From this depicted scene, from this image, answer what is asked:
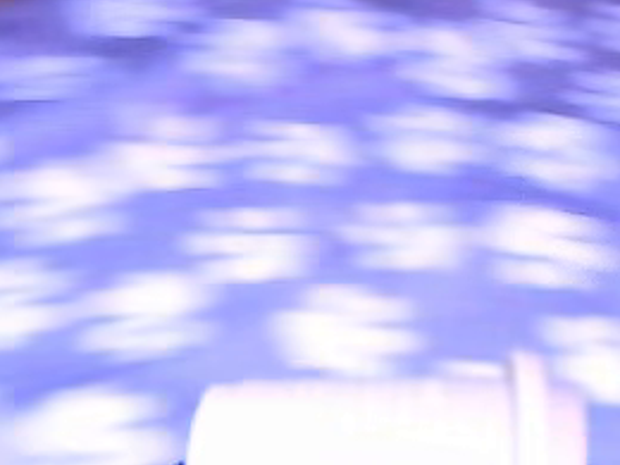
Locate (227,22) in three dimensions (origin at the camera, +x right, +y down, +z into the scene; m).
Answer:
(-0.028, -0.071, 0.367)

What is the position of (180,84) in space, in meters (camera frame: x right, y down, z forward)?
(-0.042, -0.048, 0.351)

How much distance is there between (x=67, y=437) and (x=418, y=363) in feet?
0.314

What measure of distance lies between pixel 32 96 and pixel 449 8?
5.97 inches

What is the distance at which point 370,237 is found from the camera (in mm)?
327

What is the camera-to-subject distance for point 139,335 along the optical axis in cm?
30.0

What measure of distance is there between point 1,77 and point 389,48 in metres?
0.130

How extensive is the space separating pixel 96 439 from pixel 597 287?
15.0 centimetres

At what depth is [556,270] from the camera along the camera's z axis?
32.0cm

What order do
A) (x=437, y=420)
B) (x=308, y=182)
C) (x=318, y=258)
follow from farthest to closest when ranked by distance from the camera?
(x=308, y=182)
(x=318, y=258)
(x=437, y=420)

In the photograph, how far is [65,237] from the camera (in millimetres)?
322

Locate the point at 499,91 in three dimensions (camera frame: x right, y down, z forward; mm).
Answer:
(66, -49, 374)

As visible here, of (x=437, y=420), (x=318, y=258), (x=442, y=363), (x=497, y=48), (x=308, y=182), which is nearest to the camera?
(x=437, y=420)

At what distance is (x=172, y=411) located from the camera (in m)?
0.282

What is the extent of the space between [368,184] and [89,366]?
0.349 feet

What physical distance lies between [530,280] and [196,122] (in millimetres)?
119

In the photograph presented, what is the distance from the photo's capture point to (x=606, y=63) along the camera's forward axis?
0.386 meters

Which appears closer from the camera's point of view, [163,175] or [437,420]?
[437,420]

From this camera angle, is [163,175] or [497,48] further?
[497,48]

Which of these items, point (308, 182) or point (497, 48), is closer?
point (308, 182)

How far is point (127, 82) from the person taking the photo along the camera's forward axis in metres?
0.348

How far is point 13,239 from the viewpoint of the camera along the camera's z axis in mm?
321

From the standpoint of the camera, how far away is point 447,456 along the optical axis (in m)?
0.119
